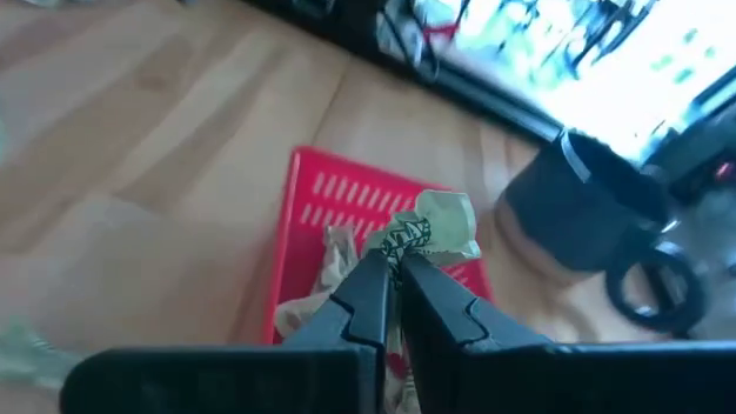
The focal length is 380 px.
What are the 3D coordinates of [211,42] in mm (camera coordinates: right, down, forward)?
(-136, -142, 328)

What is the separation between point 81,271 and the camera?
17.7cm

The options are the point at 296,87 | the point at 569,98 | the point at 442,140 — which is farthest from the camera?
the point at 569,98

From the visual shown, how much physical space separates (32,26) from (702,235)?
11.324ft

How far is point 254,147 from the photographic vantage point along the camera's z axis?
0.893 ft

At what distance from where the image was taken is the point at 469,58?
0.522 m

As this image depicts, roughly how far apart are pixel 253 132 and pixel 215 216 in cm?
8.3

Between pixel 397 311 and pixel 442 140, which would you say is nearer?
pixel 397 311

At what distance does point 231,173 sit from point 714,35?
436.5 cm

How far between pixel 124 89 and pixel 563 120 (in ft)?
1.653

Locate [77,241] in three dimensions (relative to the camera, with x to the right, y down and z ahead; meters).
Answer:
(-0.142, 0.017, 0.184)

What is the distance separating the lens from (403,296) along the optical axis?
0.094 metres

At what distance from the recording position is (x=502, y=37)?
327.2 cm

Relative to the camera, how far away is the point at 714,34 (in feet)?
10.343

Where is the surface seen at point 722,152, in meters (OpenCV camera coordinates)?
(2.301, -0.354, 2.486)

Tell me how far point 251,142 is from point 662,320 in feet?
1.060

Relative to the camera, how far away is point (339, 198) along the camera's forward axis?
0.230 metres

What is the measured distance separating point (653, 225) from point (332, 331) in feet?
0.933

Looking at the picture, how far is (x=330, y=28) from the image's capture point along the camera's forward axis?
0.409 m

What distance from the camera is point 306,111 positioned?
1.062ft

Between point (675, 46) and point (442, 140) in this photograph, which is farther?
point (675, 46)

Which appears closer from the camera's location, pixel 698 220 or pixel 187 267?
pixel 187 267

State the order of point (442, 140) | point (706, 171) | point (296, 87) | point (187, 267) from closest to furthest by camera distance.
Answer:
point (187, 267) → point (296, 87) → point (442, 140) → point (706, 171)
